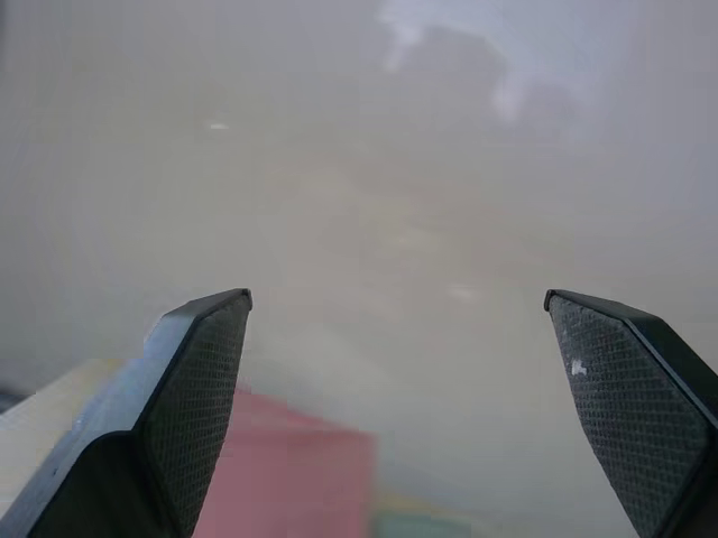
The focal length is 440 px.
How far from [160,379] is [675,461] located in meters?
0.07

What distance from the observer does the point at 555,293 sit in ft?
0.35

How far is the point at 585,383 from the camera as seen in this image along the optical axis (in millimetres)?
88

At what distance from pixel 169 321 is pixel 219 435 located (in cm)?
2.4

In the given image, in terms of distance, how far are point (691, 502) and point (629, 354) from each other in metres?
0.02

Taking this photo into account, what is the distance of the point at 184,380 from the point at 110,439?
14mm

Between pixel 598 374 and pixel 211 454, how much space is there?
0.238ft

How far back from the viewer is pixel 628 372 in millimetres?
73

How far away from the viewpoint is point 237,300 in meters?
0.10

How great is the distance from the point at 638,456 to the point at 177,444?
0.236 feet

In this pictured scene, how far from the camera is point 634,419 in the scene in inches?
2.80

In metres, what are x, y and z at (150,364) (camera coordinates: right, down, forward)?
(-0.031, 0.014, 0.066)

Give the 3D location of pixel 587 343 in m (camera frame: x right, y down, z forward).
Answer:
(0.045, 0.014, 0.088)

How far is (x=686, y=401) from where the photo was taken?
0.06 meters

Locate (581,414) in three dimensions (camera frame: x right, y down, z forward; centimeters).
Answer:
(4.5, 2.9, 9.0)

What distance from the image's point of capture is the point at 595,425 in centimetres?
8.4

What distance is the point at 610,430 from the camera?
7.8cm

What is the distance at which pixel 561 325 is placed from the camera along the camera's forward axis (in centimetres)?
10.1
